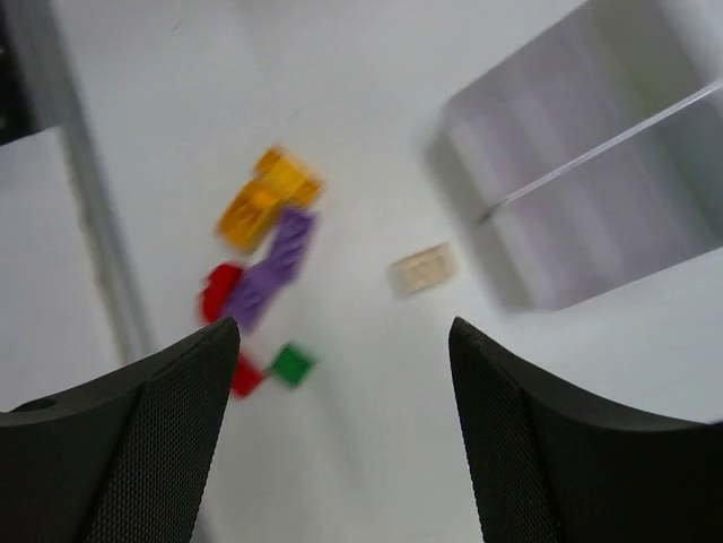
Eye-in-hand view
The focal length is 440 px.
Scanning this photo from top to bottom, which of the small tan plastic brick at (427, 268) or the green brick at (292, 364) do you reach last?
the green brick
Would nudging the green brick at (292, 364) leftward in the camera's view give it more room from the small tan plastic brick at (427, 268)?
yes
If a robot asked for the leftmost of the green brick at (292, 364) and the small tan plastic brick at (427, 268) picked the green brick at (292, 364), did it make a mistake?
no
